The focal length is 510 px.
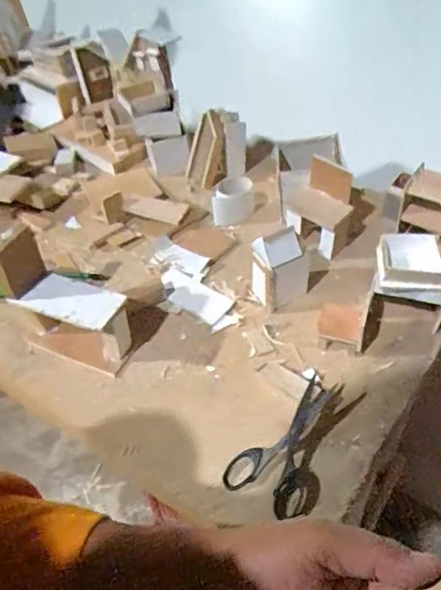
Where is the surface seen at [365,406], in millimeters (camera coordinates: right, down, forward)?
(156, 120, 530)

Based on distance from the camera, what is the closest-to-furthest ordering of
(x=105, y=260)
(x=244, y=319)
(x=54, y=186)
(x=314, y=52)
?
1. (x=244, y=319)
2. (x=105, y=260)
3. (x=54, y=186)
4. (x=314, y=52)

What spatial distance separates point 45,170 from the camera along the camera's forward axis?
2.695ft

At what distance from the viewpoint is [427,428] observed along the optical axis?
1.10 m

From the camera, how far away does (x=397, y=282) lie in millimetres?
542

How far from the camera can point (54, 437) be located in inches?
21.71

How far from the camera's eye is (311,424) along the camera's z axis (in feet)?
1.68

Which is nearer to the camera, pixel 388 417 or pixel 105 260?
pixel 388 417

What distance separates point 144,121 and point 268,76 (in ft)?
1.75

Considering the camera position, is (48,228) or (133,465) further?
(48,228)

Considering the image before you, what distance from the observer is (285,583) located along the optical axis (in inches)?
9.18

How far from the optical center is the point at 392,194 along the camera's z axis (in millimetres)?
680

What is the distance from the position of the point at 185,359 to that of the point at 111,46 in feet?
1.75

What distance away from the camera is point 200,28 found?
106.8 cm

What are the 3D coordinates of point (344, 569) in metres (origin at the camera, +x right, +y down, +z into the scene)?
(0.058, 0.128, 0.226)

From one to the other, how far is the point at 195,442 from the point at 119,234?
0.33m

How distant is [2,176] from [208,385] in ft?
1.49

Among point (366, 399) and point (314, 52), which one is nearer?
point (366, 399)

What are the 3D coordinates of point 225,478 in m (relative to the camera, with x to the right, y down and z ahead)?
(0.005, 0.180, 0.492)

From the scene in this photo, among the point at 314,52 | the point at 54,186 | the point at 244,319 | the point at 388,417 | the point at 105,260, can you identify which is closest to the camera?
the point at 388,417

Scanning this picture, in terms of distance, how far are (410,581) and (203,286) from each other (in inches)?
18.93

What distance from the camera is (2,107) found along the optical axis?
918 mm

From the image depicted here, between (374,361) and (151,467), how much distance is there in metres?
0.27
